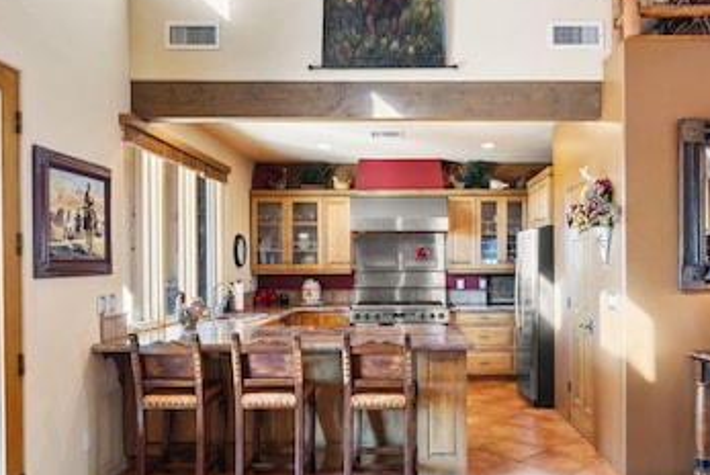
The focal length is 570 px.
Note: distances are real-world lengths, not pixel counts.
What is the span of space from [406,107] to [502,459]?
2550mm

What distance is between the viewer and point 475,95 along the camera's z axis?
3.92 meters

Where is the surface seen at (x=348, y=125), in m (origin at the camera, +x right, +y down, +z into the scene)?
(-0.03, -1.03, 5.27)

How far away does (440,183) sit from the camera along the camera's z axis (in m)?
6.60

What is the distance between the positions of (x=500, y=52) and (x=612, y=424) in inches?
105

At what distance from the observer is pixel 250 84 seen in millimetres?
4079

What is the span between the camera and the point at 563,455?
384 cm

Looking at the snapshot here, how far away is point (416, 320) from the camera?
21.7 ft

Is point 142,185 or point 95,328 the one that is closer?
point 95,328

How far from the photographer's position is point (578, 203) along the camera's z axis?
4064mm

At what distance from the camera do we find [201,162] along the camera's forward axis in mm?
5522

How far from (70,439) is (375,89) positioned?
285 cm

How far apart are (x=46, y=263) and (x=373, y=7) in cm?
259

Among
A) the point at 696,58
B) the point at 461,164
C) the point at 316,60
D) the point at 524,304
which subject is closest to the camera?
the point at 696,58

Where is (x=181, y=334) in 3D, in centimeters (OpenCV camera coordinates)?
(-127, 73, 438)

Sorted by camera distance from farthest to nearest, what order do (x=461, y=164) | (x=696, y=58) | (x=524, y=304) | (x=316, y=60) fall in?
(x=461, y=164), (x=524, y=304), (x=316, y=60), (x=696, y=58)

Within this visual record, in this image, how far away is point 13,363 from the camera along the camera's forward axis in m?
2.95

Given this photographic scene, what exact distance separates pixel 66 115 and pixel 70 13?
1.94 feet

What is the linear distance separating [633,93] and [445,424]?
93.8 inches

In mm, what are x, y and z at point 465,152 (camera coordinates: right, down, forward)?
(1321, -993, 6524)

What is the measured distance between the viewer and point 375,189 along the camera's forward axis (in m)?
6.73

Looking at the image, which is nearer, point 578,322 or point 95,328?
point 95,328

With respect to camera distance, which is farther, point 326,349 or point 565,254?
point 565,254
